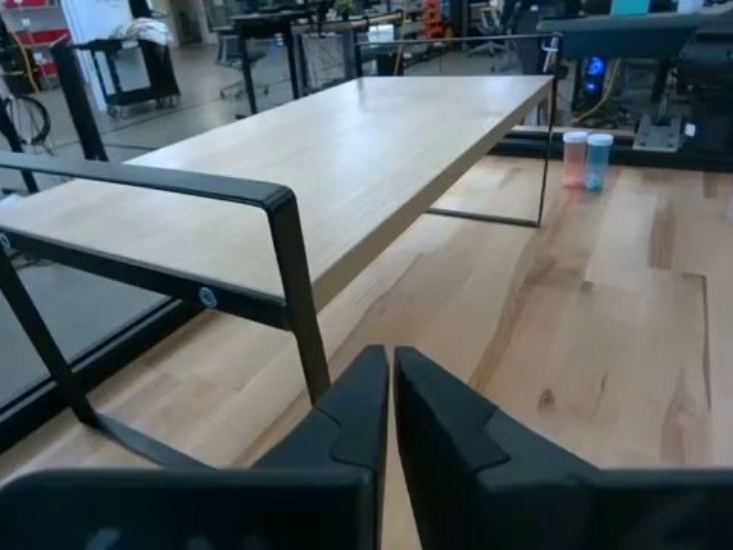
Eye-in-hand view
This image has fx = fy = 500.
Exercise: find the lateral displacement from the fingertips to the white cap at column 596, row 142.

Right by 0.215 m.

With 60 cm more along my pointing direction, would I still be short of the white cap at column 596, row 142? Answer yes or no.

No.

